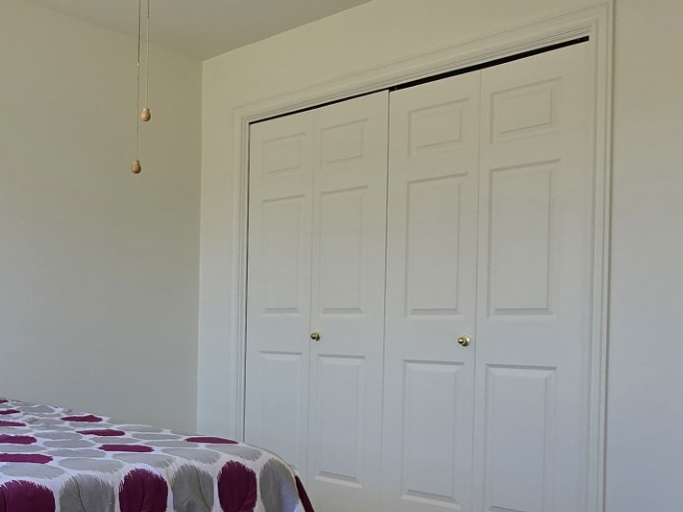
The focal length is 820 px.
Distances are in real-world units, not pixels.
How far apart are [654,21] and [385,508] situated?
2.12 m

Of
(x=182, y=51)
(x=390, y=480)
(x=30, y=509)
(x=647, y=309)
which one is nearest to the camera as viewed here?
(x=30, y=509)

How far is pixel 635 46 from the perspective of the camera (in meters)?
2.97

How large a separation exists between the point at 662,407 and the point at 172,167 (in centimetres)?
261

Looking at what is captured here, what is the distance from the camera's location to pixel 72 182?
376cm

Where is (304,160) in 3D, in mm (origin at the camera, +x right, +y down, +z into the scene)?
(-203, -444, 3995)

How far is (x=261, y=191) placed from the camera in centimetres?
416

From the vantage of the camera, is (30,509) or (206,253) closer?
(30,509)

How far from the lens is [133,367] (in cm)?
396

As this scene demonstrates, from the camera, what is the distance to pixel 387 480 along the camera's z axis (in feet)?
11.6

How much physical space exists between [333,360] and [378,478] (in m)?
0.58

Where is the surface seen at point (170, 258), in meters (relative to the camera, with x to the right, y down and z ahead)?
(-0.91, 0.02, 4.19)

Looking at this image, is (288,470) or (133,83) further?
(133,83)

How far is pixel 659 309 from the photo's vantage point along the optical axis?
2.81 metres

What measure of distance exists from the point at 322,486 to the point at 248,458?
76.8 inches

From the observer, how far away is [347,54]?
382cm

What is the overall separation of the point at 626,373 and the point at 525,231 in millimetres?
651

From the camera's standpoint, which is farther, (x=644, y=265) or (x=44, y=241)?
(x=44, y=241)

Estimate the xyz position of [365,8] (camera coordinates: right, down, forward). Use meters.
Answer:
(0.08, -1.07, 3.77)

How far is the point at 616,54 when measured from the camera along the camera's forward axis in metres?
3.01

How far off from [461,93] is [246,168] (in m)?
1.27

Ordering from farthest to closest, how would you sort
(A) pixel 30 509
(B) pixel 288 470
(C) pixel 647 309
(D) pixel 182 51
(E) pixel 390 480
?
(D) pixel 182 51 > (E) pixel 390 480 > (C) pixel 647 309 > (B) pixel 288 470 > (A) pixel 30 509

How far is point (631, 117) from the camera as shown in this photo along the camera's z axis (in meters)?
2.95
